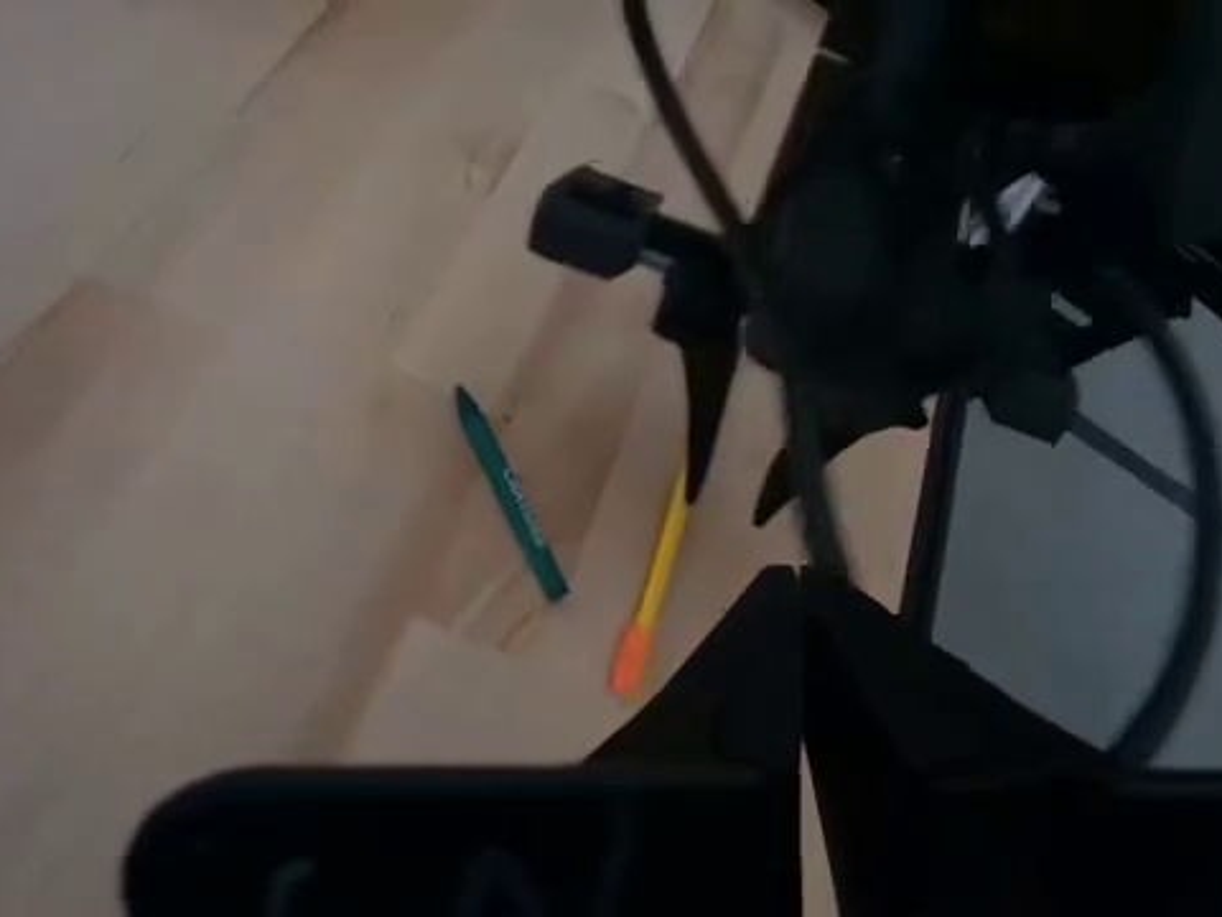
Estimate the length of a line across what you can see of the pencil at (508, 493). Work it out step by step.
Actual span ≈ 8.8 cm
Endpoints: (457, 388), (559, 596)
Span in pixels = √((559 − 457)² + (596 − 388)²) = 232 px
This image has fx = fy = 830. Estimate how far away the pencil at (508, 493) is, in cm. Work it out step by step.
Distance = focal length × actual span / span in pixels = 830 × 8.8 / 232 = 31.5 cm
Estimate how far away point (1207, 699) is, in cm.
172.7
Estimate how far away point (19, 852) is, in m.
0.214
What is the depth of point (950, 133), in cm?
22.6
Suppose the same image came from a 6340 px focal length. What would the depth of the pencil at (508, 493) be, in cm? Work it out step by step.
Distance = focal length × actual span / span in pixels = 6340 × 8.8 / 232 = 240.5 cm
